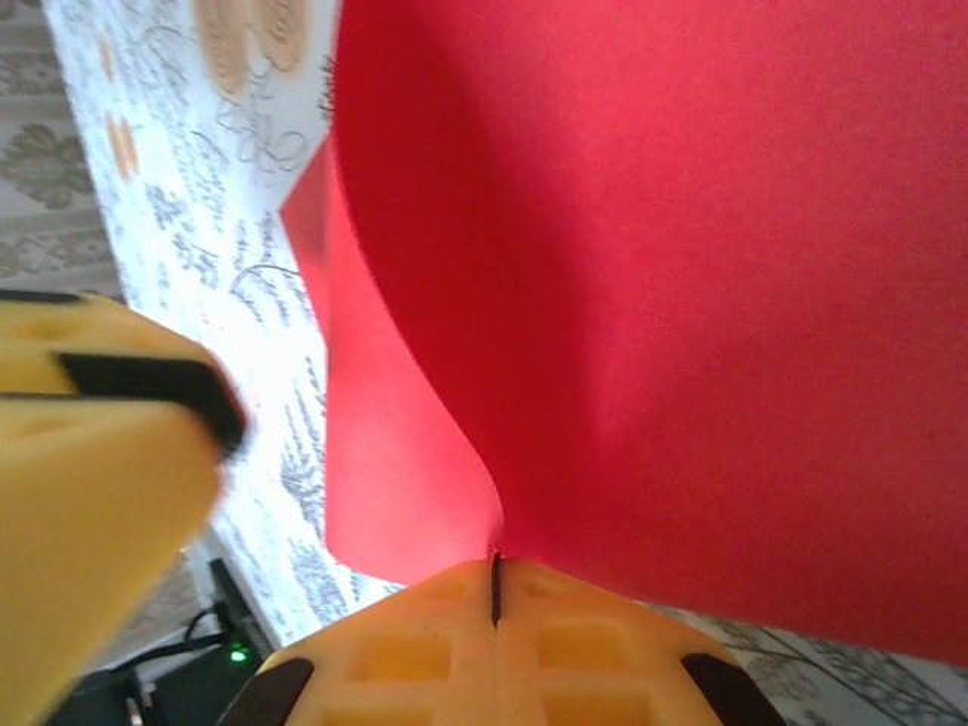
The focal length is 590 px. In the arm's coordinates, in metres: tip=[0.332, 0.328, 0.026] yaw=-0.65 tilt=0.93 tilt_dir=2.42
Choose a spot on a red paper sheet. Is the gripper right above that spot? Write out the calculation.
Red paper sheet: pixel (651, 256)
Going straight down, the gripper lands at: (553, 554)
Gap right in the picture ≈ 0.017 m
Gap up in the picture ≈ 0.054 m
Picture right, in the arm's axes = (cos(yaw), sin(yaw)) = (cos(-0.65), sin(-0.65)) = (0.796, -0.605)
Picture up, in the arm's axes = (-sin(yaw), cos(yaw)) = (0.605, 0.796)
Move = gap right × picture right + gap up × picture up = 0.017 × (0.796, -0.605) + 0.054 × (0.605, 0.796) = (0.046, 0.033) m
Target = tip + move = (0.332, 0.328) + (0.046, 0.033) = (0.378, 0.361) m
Length of the move = √(0.046² + 0.033²) = 0.057 m
Lined up (within 0.02 m)? 0.057 ≥ 0.02, so no
